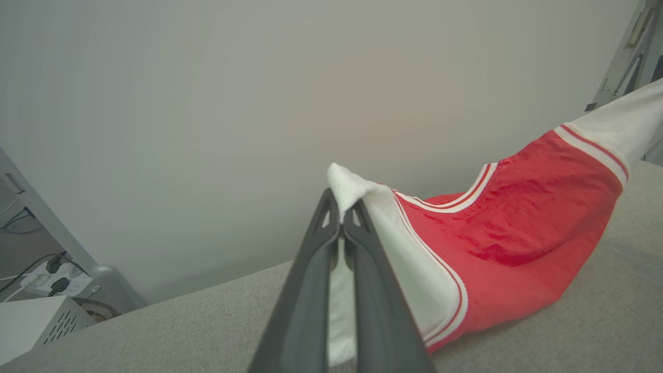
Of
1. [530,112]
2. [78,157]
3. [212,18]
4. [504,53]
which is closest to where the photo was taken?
[212,18]

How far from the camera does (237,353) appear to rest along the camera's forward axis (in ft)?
0.71

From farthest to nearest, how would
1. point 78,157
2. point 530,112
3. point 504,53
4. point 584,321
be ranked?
1. point 530,112
2. point 504,53
3. point 78,157
4. point 584,321

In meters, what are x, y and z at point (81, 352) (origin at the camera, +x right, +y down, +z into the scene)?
(-0.243, 0.171, 0.228)

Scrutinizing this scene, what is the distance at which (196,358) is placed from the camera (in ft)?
0.70

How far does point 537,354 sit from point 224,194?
0.45 meters

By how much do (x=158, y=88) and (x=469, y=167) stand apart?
0.62 meters

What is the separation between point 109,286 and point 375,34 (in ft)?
2.18

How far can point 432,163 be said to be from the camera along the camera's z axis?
550 millimetres

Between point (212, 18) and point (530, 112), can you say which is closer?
point (212, 18)

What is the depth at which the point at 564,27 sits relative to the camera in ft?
1.52

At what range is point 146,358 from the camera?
0.709ft

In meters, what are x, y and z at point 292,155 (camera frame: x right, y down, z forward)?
(-0.066, -0.040, 0.444)

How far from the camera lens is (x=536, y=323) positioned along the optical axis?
221 millimetres

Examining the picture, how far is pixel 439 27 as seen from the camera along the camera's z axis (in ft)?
1.30

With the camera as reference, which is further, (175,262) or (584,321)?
(175,262)

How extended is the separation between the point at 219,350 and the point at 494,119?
24.46 inches

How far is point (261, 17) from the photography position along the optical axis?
0.33 meters

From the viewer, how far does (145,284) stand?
504 millimetres

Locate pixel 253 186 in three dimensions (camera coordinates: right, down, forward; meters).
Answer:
(-0.139, 0.014, 0.453)

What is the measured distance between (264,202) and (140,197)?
20.0cm

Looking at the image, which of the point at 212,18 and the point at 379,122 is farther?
the point at 379,122

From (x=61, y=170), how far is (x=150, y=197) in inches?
4.78
